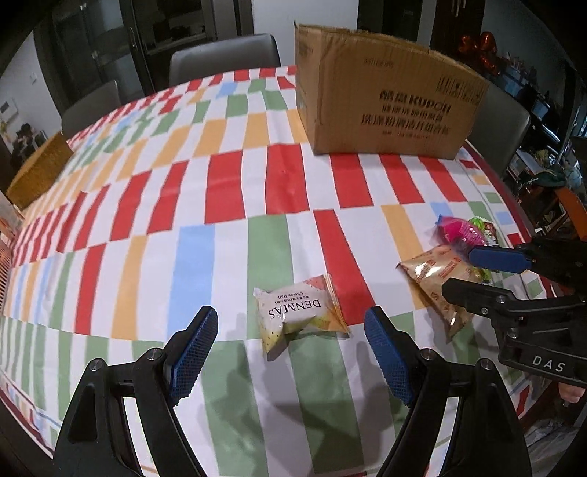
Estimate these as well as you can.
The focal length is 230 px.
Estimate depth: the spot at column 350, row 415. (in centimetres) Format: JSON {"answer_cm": 12}
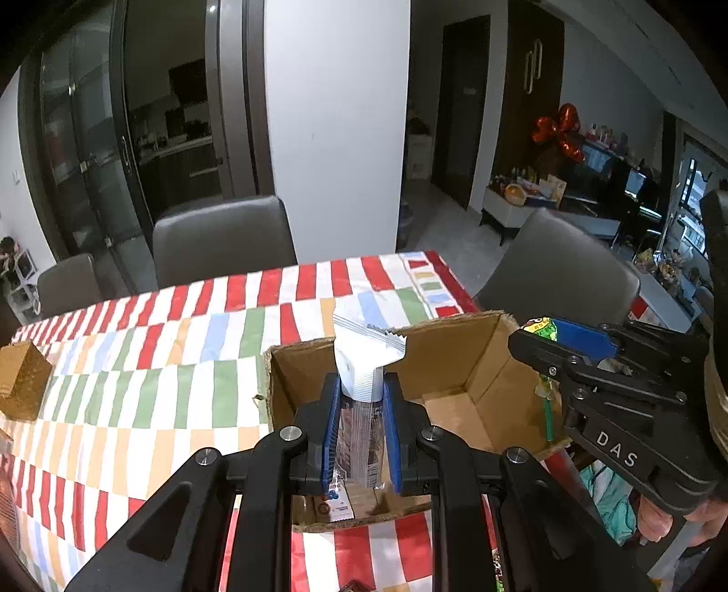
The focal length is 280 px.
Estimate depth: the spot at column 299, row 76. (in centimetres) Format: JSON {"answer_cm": 80}
